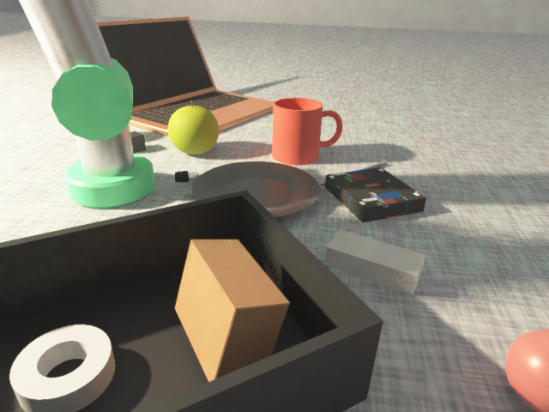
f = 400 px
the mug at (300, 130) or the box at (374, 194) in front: the box
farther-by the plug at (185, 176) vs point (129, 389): 29.5 centimeters
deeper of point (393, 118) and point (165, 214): point (393, 118)
